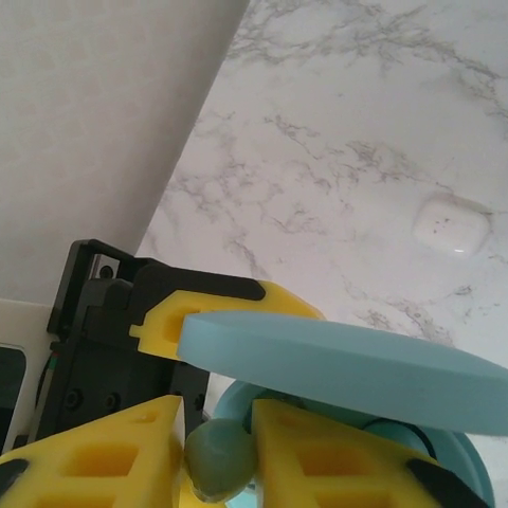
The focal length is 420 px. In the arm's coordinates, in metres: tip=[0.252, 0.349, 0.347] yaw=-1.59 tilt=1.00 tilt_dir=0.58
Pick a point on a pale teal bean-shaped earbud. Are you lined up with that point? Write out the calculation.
Pale teal bean-shaped earbud: pixel (220, 452)
Going straight down, the gripper lands at: (218, 415)
Gap right in the picture ≈ 0.005 m
Gap up in the picture ≈ -0.007 m
Picture right, in the arm's axes = (cos(yaw), sin(yaw)) = (cos(-1.59), sin(-1.59)) = (-0.019, -1.000)
Picture up, in the arm's axes = (-sin(yaw), cos(yaw)) = (1.000, -0.019)
Move = gap right × picture right + gap up × picture up = 0.005 × (-0.019, -1.000) + (-0.007) × (1.000, -0.019) = (-0.007, -0.005) m
New position = tip + move = (0.252, 0.349) + (-0.007, -0.005) = (0.245, 0.344) m
Length of the move = √((-0.007)² + (-0.005)²) = 0.009 m
Lined up (within 0.02 m)? 0.009 < 0.02, so yes
